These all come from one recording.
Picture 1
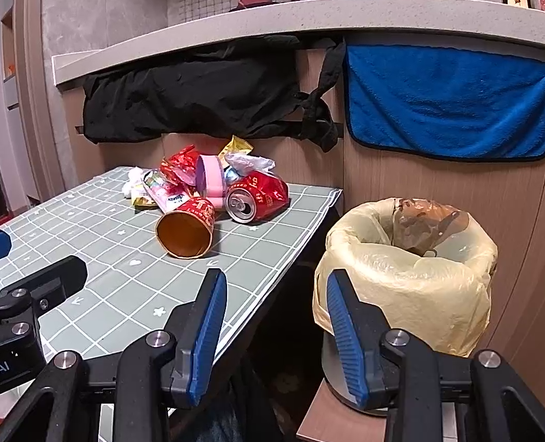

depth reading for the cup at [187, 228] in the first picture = 40.0 centimetres.
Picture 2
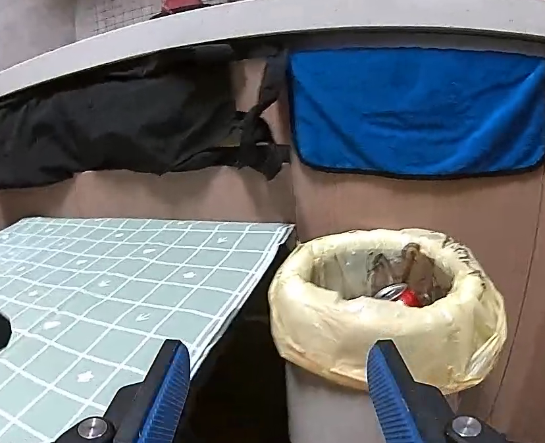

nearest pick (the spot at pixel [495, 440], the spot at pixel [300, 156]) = The spot at pixel [495, 440].
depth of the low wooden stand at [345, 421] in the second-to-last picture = 44.6 centimetres.
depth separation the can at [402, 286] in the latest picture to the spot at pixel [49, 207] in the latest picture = 24.9 centimetres.
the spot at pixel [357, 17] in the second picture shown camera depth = 45.6 centimetres.
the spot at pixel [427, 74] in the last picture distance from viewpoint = 46.8 centimetres.
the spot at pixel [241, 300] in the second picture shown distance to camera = 42.8 centimetres.
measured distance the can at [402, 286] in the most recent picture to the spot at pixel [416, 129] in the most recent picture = 21.0 centimetres.
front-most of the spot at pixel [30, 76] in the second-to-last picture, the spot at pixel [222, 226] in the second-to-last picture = The spot at pixel [222, 226] in the second-to-last picture.
